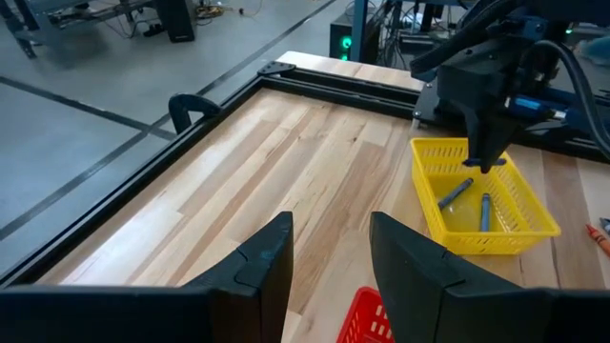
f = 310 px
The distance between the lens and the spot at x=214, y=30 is 12 ft.
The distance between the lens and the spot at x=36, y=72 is 9 ft.
